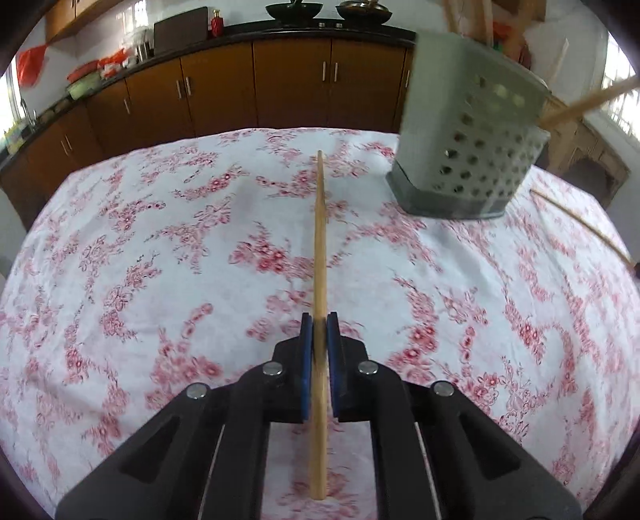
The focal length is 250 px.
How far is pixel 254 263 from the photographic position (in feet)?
0.50

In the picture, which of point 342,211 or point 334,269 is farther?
point 342,211

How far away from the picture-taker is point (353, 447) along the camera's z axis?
0.303 feet

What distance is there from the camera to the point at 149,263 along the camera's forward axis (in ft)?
0.49

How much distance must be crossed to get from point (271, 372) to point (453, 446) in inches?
2.31

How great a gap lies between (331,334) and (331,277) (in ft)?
0.18

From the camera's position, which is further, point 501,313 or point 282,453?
point 501,313

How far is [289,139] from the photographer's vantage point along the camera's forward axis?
25.4cm

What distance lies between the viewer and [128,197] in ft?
0.64

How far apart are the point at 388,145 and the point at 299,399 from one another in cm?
27.6

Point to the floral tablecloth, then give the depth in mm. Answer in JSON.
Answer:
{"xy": [160, 260], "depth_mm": 151}

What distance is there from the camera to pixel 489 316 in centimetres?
13.5

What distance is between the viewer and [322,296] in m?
0.14

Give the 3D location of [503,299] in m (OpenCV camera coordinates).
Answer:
(0.136, 0.029, 0.143)

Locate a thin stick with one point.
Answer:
(587, 225)

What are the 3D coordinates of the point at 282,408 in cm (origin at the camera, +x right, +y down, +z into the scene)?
(-1.1, 4.3, 6.2)

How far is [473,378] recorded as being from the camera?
11.1 cm

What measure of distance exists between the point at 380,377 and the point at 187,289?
0.414 feet

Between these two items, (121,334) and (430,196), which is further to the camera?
(430,196)

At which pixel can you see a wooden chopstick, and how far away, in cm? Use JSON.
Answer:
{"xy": [319, 248], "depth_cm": 15.8}
